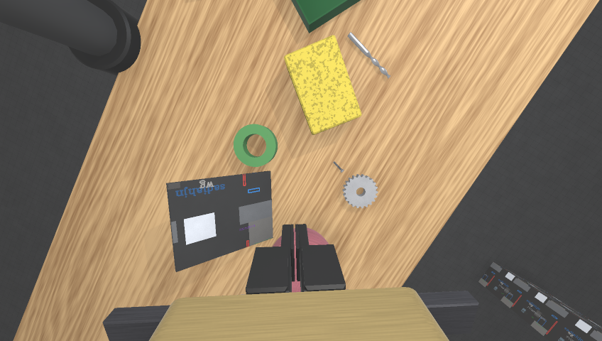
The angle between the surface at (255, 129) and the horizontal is 1 deg.
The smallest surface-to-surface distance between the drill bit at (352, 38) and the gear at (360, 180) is 13.3 cm.
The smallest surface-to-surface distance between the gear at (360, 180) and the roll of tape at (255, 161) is 10.8 cm.
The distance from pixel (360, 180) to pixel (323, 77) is 14.6 cm.
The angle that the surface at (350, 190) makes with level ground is 0 deg.
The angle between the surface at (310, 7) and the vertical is 90 deg.
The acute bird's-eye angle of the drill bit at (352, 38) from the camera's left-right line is 45 deg.
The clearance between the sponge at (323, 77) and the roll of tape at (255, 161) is 4.9 cm.
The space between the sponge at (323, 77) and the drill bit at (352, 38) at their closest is 2.5 cm.
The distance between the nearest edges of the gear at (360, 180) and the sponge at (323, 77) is 7.4 cm.
